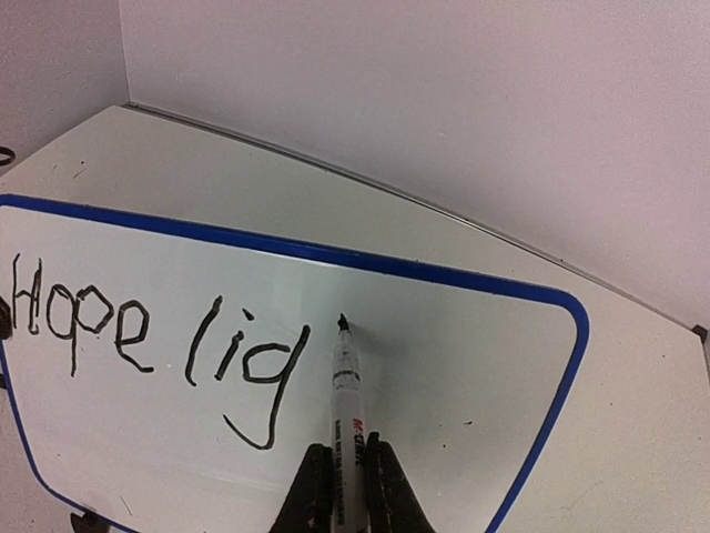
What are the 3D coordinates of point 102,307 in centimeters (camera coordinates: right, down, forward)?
(-11.3, 1.8, 15.1)

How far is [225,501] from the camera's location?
0.172m

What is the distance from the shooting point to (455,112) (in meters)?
0.436

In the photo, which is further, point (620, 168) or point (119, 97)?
point (119, 97)

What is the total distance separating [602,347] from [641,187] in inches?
8.09

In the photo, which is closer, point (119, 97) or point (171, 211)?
point (171, 211)

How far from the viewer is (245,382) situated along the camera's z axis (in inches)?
6.09

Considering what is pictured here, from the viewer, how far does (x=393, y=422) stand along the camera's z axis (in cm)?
15.7

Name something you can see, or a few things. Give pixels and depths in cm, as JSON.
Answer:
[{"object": "marker", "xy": [346, 389], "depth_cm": 11.1}]

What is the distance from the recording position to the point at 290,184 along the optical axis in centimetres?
49.6

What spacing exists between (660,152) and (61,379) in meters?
0.589

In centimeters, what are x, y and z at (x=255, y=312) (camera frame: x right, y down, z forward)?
(-3.6, 1.8, 14.8)

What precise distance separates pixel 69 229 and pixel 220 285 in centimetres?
8.2

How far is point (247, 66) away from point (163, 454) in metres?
0.531

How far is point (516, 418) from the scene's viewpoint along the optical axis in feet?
0.510

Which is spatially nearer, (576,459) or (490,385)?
(490,385)

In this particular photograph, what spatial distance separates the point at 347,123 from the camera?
0.513 m

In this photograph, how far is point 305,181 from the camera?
50.6 centimetres
